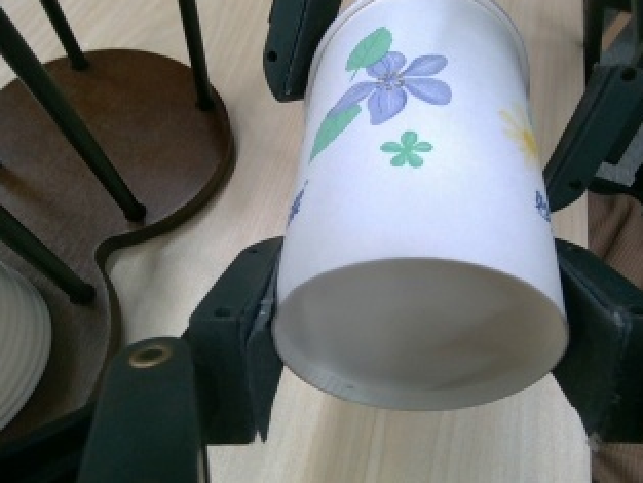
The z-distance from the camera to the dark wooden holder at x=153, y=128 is 21.2 cm.
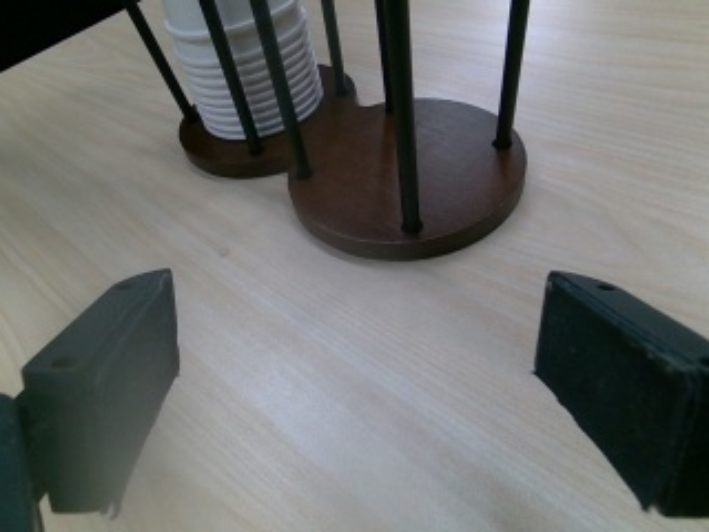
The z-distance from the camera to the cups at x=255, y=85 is 23.5 cm.
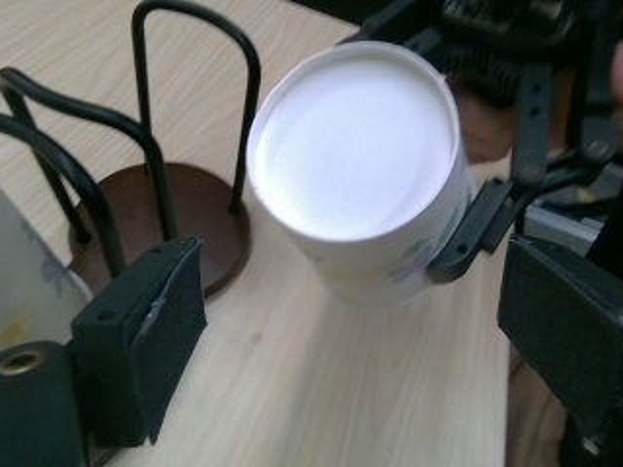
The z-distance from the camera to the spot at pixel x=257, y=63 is 19.8 cm.
